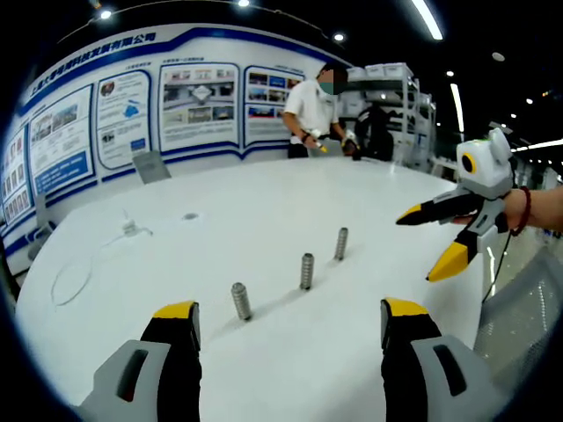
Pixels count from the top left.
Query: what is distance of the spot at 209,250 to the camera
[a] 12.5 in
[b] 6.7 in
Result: a
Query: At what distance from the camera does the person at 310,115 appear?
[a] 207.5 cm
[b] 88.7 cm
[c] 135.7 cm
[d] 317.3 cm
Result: c
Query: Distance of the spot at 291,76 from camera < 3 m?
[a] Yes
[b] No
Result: a
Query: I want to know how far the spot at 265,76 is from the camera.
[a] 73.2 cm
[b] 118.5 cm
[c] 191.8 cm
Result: c
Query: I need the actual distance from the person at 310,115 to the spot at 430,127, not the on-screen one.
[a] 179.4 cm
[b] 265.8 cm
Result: b
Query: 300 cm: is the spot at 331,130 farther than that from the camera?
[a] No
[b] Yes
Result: a
